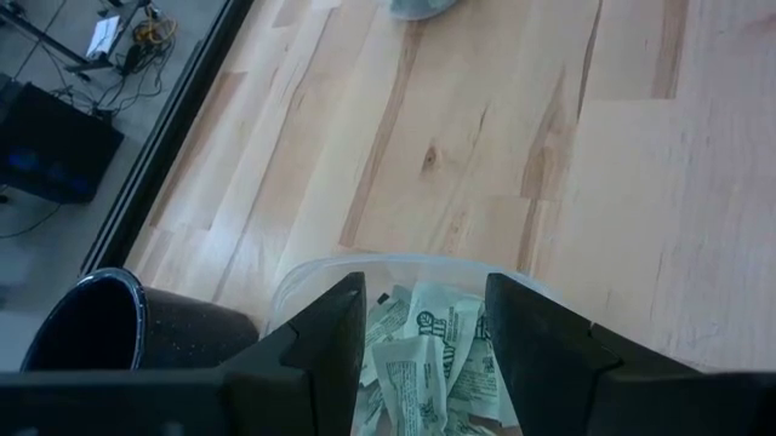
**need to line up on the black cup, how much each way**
left: 17.4 cm; down: 8.3 cm

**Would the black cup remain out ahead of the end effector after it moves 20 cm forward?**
no

